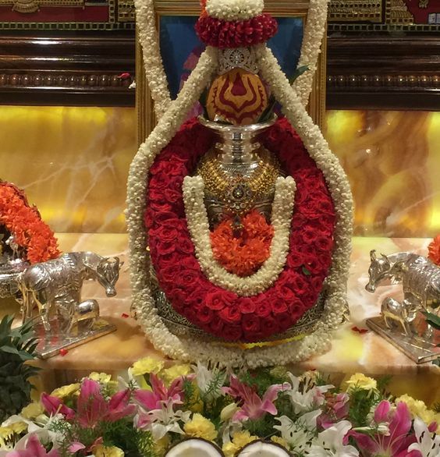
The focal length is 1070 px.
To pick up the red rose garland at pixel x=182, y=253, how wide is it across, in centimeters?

35 cm.

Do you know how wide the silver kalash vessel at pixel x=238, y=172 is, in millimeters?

187 mm.

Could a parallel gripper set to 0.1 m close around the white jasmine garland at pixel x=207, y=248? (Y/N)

N.

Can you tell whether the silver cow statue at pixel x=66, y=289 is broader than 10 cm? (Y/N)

Y.

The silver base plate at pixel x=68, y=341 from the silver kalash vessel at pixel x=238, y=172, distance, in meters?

0.46 m.

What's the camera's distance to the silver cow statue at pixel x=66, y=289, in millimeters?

2058 mm.

